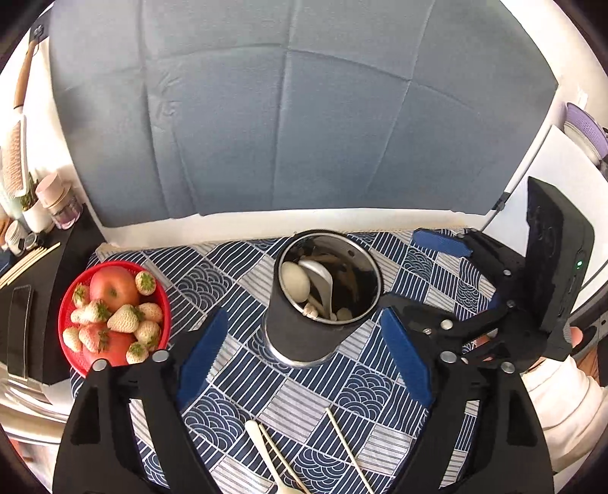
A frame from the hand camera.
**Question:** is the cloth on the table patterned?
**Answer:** yes, it has a blue and white pattern.

**Question:** How far off is the cream spoon at <295, 283> from whoever took this picture, in centimetres? Number only.
**Answer:** 22.3

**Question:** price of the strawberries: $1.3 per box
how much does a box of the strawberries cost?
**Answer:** $1.3 per box

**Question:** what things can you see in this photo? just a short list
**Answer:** strawberries, red bowl, dark pot, spoons, sticks, patterned cloth

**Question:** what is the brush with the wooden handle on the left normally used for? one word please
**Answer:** brushing

